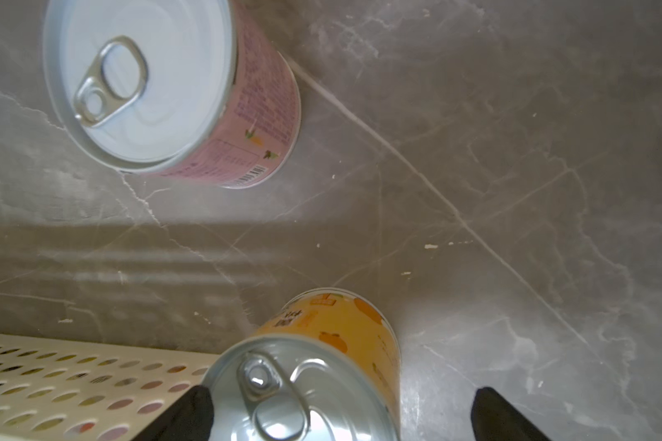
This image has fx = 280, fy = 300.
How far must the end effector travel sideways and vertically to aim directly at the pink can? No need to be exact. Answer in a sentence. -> Adjust 6 cm to the left and 9 cm up.
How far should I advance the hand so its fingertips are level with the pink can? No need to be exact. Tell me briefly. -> The pink can: 4 cm.
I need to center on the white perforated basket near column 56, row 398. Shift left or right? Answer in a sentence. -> It's left for the white perforated basket.
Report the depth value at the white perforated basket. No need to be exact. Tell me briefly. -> 12 cm from the camera.
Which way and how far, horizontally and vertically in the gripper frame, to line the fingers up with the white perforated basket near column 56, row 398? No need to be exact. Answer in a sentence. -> To center the white perforated basket near column 56, row 398 on the tool axis, the gripper moves 12 cm to the left and 2 cm down.
